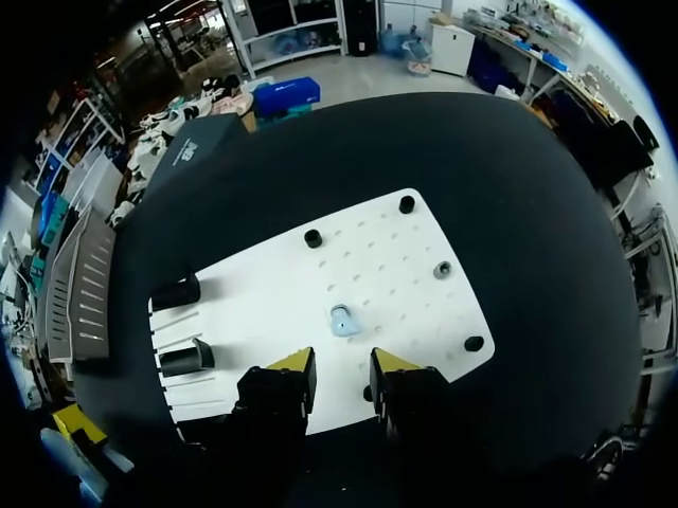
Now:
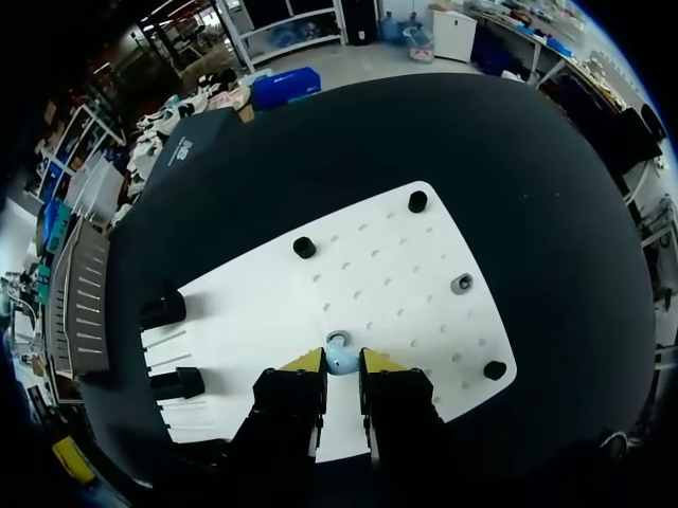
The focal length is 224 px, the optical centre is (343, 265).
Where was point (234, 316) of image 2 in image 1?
[248, 297]
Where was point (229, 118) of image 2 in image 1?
[233, 123]
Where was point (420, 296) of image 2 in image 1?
[407, 280]
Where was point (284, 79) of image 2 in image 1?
[285, 88]
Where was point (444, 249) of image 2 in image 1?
[428, 242]
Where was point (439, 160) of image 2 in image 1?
[426, 171]
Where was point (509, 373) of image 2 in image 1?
[486, 347]
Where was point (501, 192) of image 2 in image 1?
[479, 198]
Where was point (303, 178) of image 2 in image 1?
[310, 182]
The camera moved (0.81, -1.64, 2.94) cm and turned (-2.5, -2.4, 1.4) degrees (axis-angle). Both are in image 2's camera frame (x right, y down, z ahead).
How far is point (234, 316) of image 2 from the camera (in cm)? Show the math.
Match in image 1: (248, 297)
Lens distortion: too large to triangulate
Depth ≈ 14.1 cm
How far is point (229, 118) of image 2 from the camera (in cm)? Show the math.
Match in image 1: (233, 123)
Lens distortion: too large to triangulate
Depth ≈ 45.7 cm
